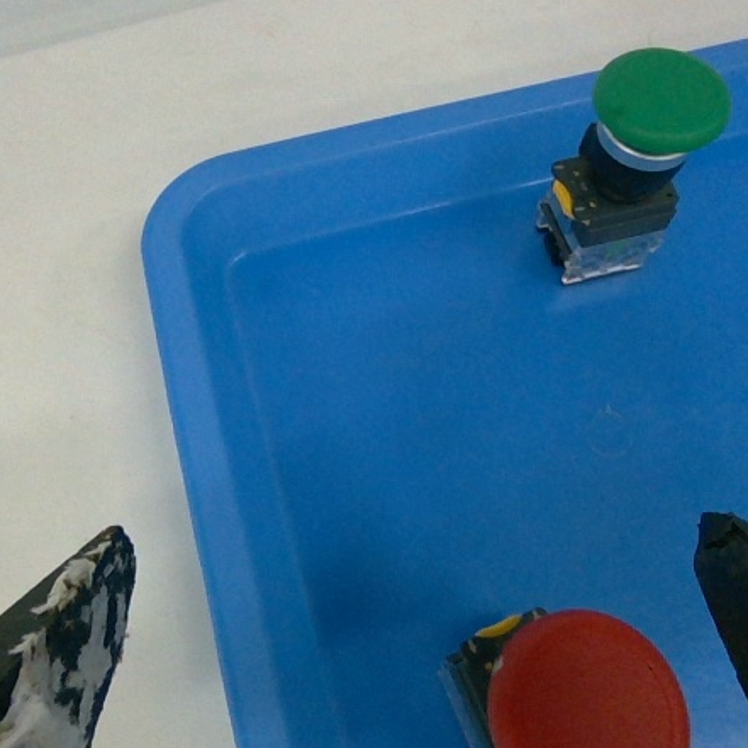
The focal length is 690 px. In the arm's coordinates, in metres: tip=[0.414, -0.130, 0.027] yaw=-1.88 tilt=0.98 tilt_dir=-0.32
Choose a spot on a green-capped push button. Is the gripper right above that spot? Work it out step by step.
Green-capped push button: pixel (636, 158)
Spot straight below the gripper: (400, 637)
Gap right in the picture ≈ 0.070 m
Gap up in the picture ≈ 0.121 m
Picture right, in the arm's axes = (cos(yaw), sin(yaw)) = (cos(-1.88), sin(-1.88)) = (-0.304, -0.953)
Picture up, in the arm's axes = (-sin(yaw), cos(yaw)) = (0.953, -0.304)
Move = gap right × picture right + gap up × picture up = 0.070 × (-0.304, -0.953) + 0.121 × (0.953, -0.304) = (0.094, -0.103) m
Target = tip + move = (0.414, -0.130) + (0.094, -0.103) = (0.508, -0.233) m
Distance to move = √(0.094² + (-0.103)²) = 0.139 m
Lined up (within 0.02 m)? 0.139 ≥ 0.02, so no
